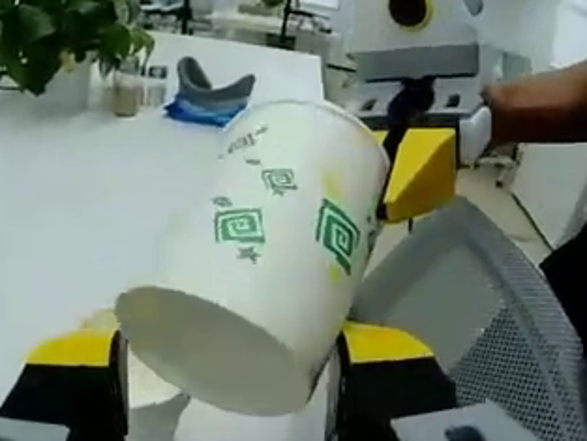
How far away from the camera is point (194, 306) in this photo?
8.0 centimetres

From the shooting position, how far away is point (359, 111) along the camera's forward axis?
7.87 inches

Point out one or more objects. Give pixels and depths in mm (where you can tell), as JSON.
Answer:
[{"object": "grey mesh chair", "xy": [497, 312]}, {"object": "potted plant", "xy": [57, 30], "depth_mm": 562}]

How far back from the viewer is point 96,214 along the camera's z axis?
1.510ft

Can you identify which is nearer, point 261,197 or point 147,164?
point 261,197

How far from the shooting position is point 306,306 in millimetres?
87

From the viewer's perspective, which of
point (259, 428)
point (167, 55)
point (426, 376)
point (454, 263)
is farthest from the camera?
point (167, 55)

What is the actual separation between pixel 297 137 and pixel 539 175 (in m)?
3.002

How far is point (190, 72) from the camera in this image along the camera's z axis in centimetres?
79.3

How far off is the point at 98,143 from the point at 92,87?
35.6 cm

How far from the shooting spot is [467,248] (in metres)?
0.318

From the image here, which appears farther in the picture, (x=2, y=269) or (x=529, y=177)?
(x=529, y=177)

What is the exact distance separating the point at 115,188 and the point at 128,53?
327mm

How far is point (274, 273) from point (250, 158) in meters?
0.037

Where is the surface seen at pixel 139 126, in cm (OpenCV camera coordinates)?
(-30.3, -18.1, 72.4)

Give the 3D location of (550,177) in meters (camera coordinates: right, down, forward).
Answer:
(1.820, -0.194, 2.354)

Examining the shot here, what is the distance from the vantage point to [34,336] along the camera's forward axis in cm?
28.9

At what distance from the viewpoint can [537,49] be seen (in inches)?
153.78
